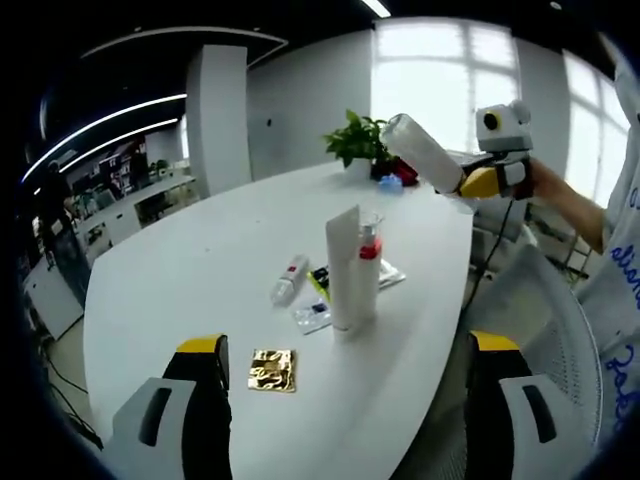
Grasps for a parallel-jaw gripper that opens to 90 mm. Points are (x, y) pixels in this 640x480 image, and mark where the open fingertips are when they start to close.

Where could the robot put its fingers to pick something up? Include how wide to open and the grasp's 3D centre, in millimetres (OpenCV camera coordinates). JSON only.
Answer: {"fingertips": [[281, 270], [313, 279]], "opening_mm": 75, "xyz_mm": [-84, 56, 406]}

